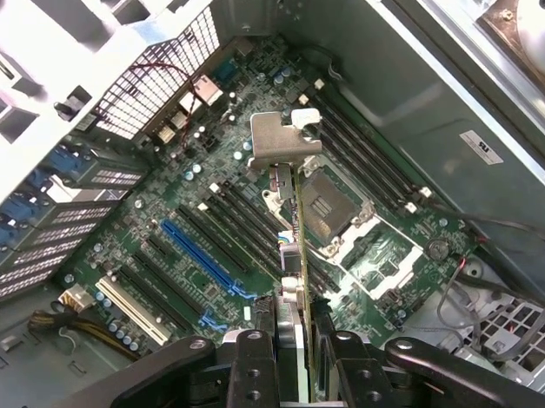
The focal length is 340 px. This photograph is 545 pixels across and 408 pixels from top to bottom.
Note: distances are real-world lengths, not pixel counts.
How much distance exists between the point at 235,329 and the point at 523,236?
10.42 inches

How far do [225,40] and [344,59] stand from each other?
0.101 m

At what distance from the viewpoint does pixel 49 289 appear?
32.2cm

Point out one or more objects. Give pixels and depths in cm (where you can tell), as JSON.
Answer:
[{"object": "gpu", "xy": [294, 249]}, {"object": "CPU socket", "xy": [335, 205], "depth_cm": 33.3}]

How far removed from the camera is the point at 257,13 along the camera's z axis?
24.3cm

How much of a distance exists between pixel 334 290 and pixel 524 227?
0.530 feet

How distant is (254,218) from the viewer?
1.082 ft

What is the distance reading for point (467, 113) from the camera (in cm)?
21.0

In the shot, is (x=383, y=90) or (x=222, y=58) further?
(x=222, y=58)

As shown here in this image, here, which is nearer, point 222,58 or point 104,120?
point 104,120

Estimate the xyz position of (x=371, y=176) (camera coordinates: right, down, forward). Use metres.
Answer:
(0.096, -0.027, 0.334)

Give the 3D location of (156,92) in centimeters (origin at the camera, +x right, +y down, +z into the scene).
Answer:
(-8.9, -8.6, 26.3)

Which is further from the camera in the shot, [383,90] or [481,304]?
[481,304]

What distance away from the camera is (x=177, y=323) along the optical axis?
32.9cm

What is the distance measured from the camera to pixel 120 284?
32.9 cm

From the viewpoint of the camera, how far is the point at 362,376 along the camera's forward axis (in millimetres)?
84

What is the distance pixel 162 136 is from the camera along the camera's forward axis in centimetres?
31.4

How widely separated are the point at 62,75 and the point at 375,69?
0.298 meters
